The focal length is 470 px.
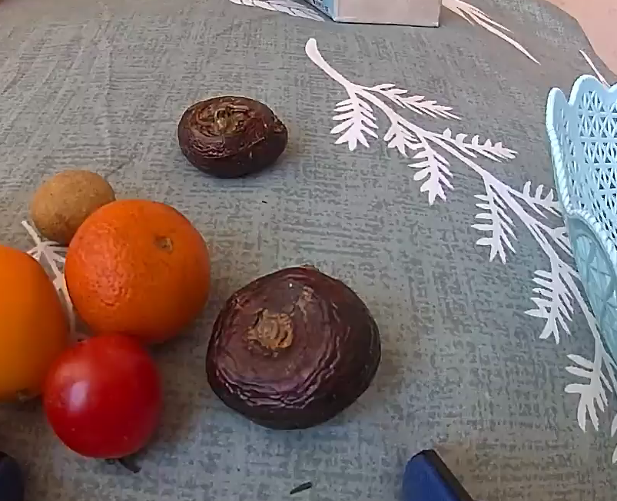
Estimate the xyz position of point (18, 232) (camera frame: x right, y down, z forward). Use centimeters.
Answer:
(-10.0, -0.9, 14.3)

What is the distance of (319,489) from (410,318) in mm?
61

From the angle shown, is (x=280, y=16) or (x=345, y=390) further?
(x=280, y=16)

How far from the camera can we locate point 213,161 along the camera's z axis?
0.541ft

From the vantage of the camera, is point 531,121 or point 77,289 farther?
point 531,121

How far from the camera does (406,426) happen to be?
0.119 meters

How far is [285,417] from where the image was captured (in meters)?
0.102

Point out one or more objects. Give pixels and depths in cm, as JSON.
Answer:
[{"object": "large dark purple fruit", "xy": [292, 347], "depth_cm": 10.5}]

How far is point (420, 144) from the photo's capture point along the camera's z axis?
0.685 ft

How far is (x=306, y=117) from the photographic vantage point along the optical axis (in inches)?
8.29

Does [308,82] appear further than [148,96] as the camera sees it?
Yes

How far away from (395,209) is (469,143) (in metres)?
0.075

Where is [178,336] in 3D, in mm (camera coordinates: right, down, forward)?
(-36, 23, 125)

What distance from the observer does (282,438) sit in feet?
0.365

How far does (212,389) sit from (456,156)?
15.4 cm

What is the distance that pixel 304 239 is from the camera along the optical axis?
0.520ft

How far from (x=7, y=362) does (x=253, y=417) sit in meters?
0.059

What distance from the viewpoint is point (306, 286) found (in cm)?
11.2
